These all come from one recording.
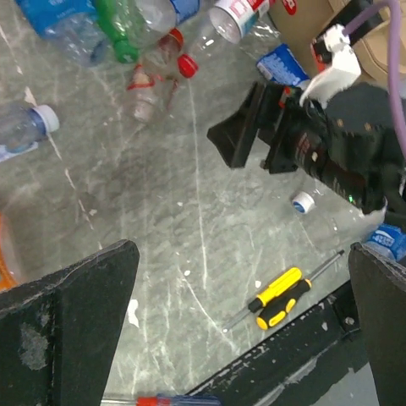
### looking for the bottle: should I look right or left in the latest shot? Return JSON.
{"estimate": "left"}

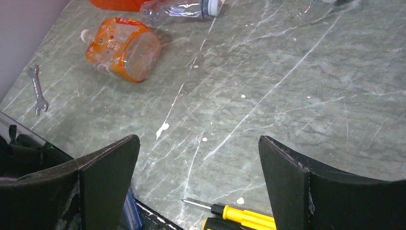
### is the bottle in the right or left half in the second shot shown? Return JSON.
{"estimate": "left"}

